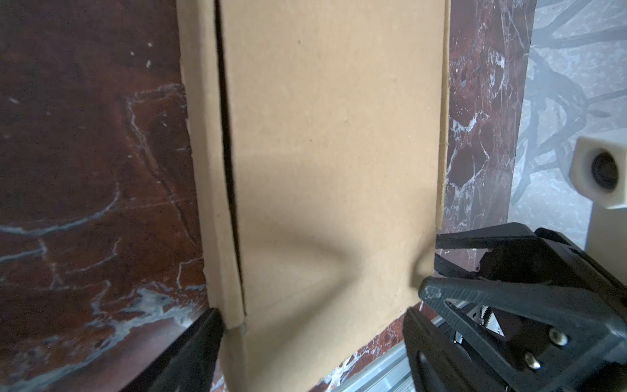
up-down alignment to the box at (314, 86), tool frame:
8 cm up
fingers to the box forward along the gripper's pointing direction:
4 cm
